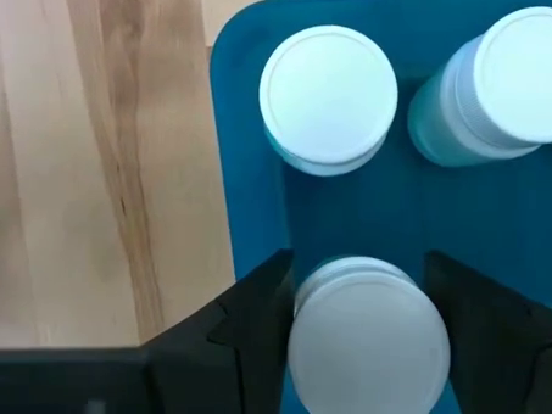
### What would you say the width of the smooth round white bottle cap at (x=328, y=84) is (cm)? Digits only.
3.5

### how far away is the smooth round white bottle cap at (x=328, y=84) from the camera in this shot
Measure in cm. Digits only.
10.2

